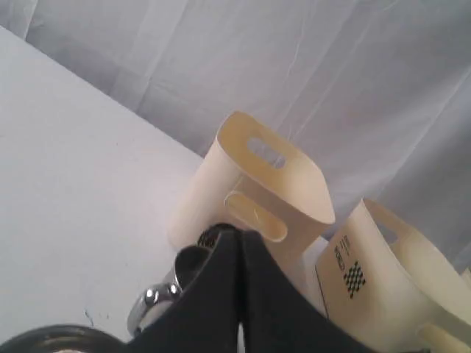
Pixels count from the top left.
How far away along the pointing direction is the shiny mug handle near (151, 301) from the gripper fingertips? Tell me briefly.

Looks like 13.2 cm.

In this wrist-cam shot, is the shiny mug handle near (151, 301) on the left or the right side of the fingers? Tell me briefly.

For the shiny mug handle near (151, 301), it's left.

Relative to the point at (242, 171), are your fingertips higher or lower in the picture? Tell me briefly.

In the picture, the fingertips appear lower than the point at (242, 171).

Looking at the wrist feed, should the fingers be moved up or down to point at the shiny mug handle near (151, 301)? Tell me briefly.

Go down to aim at the shiny mug handle near (151, 301).

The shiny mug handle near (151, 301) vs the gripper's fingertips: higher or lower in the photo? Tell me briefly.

In the photo, the shiny mug handle near (151, 301) appears lower than the gripper's fingertips.

